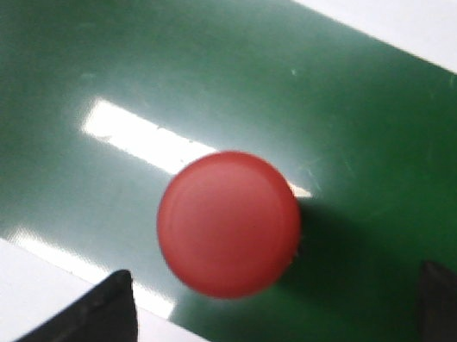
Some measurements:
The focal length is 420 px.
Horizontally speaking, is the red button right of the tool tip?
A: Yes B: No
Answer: B
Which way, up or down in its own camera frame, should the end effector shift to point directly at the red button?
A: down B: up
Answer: B
